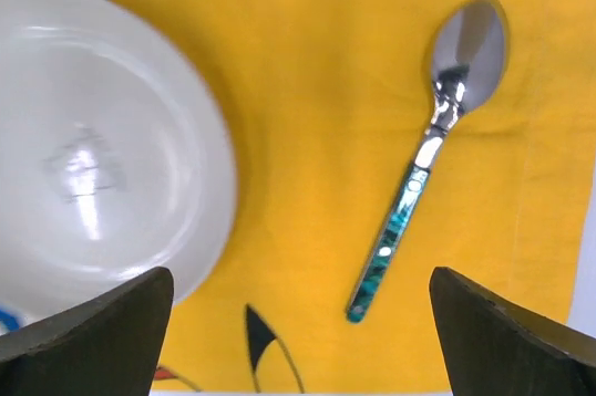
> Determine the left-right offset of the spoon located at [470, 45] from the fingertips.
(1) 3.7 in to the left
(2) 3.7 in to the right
(2) 3.7 in to the right
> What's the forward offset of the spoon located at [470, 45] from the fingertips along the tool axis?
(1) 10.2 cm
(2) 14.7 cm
(2) 14.7 cm
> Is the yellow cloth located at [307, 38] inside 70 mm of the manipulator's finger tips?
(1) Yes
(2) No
(2) No
